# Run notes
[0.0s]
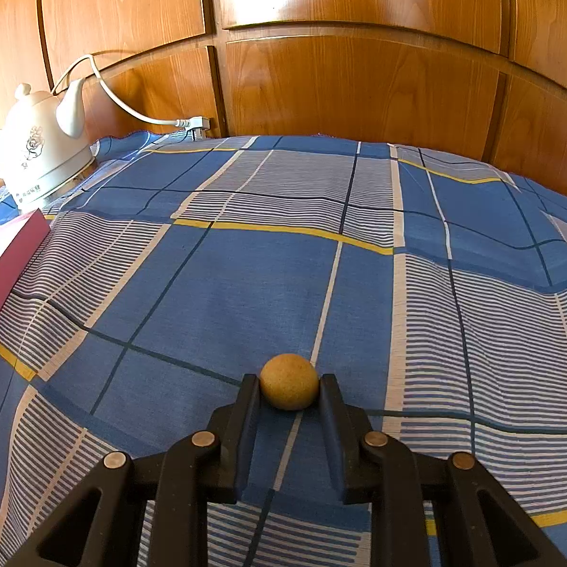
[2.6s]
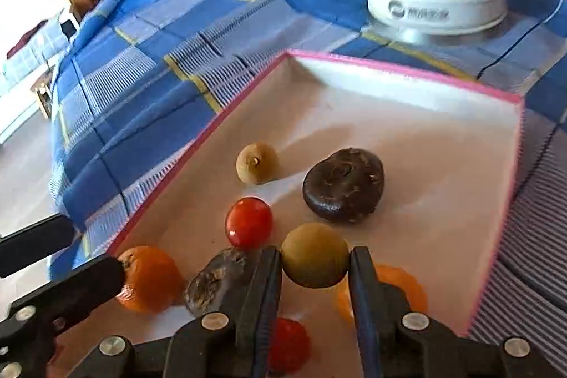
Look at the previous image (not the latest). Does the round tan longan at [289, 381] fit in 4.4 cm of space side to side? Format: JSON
{"value": true}

